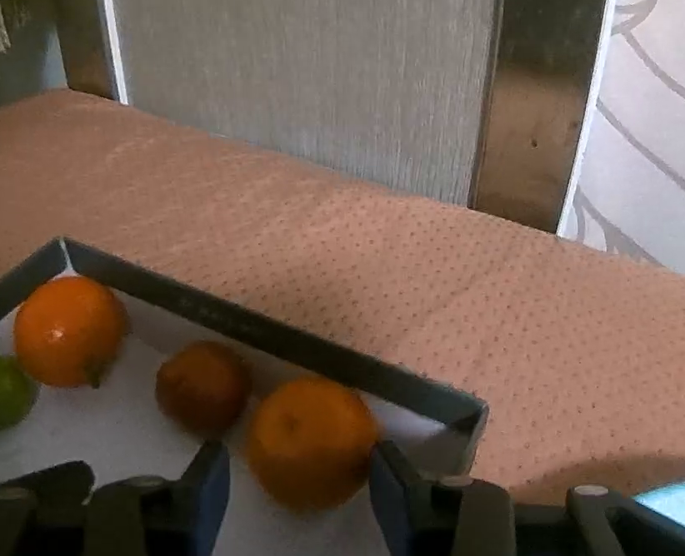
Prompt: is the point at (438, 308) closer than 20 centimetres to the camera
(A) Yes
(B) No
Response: (B)

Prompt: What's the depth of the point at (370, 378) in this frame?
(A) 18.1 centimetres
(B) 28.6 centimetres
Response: (A)

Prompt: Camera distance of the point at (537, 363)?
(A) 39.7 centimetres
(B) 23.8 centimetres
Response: (B)

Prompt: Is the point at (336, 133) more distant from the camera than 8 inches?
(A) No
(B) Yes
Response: (B)

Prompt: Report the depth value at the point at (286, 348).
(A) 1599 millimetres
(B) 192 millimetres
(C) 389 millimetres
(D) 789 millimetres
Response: (B)

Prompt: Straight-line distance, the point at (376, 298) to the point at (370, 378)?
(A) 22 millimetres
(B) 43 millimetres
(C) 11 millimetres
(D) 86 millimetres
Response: (D)

